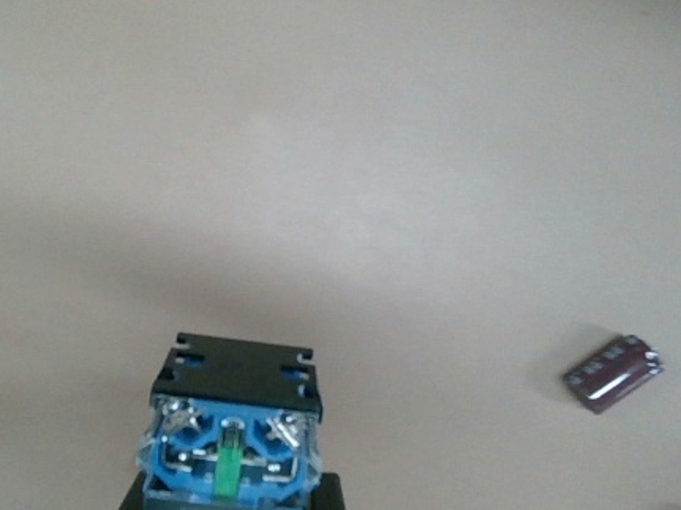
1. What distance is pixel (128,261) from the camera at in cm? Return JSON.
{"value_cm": 41}
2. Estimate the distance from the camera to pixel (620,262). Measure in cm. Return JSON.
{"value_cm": 42}
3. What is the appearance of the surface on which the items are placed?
The surface is plain, smooth and pale greyish beige.
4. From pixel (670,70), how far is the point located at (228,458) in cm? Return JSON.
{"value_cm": 41}
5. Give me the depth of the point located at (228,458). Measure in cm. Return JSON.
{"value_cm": 12}
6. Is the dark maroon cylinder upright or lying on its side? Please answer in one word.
Lying
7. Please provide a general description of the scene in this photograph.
Two electronic-looking items are visible against a plain, pale surface. Near the bottom edge is a device with a black top and a blue section behind clear plastic, with a green strip at its centre and metal parts on either side. To the right lies a small, dark maroon cylinder with light markings.
